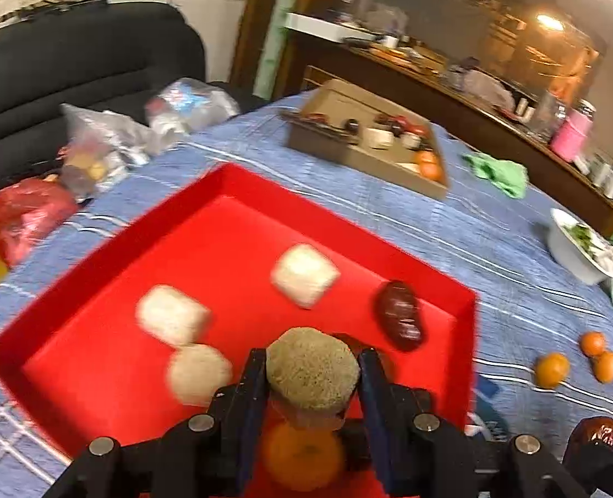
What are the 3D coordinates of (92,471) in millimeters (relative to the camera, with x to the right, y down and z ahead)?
(-50, 50, 54)

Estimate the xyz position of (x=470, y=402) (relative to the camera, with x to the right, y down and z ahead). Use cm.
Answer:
(9.5, 8.8, 16.5)

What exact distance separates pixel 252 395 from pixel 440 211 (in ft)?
1.124

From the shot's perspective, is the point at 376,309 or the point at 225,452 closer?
the point at 225,452

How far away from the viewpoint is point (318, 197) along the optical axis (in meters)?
0.335

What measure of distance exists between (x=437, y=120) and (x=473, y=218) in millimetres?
608

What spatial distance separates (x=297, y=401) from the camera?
0.326 feet

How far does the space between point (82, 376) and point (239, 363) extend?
91mm

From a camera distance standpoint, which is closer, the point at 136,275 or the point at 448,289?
the point at 136,275

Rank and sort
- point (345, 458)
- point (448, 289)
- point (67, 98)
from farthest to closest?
1. point (67, 98)
2. point (448, 289)
3. point (345, 458)

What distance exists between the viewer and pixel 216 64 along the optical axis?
137.4cm

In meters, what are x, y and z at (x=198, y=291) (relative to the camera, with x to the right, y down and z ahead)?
(-0.069, 0.027, 0.209)

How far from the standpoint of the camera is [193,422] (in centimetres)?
7.6

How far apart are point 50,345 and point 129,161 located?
625mm

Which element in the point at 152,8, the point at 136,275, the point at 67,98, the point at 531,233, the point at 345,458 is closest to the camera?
the point at 345,458

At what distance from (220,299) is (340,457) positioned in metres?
0.122

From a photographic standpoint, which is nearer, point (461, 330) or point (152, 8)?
point (461, 330)

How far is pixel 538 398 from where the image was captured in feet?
0.698

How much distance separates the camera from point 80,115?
618mm

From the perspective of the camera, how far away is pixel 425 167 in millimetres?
413

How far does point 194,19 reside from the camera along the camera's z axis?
113.8cm

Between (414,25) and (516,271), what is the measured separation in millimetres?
1021

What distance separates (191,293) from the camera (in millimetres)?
205
